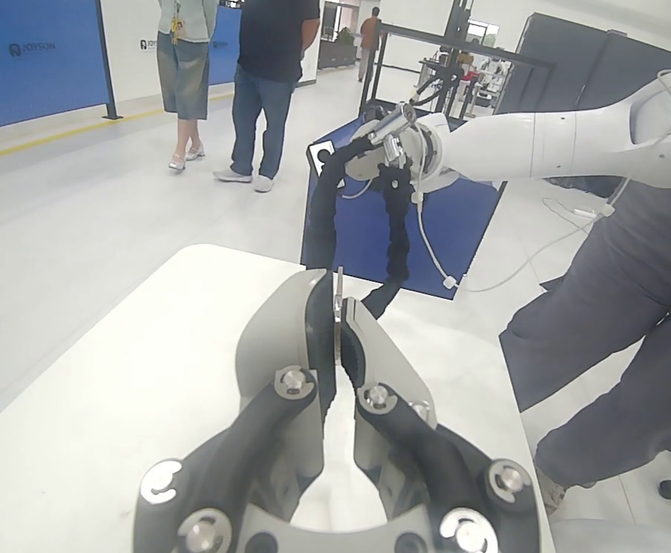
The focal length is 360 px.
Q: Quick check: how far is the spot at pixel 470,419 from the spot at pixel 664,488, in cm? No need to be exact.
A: approx 125 centimeters
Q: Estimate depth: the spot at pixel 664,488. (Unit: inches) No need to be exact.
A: 42 inches.
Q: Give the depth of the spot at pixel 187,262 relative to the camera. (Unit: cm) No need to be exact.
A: Maybe 64 centimeters.
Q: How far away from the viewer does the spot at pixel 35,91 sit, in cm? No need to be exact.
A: It's about 272 centimeters away.
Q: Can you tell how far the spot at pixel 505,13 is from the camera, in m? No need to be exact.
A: Roughly 5.14 meters.
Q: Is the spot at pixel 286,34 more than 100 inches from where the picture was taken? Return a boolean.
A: false
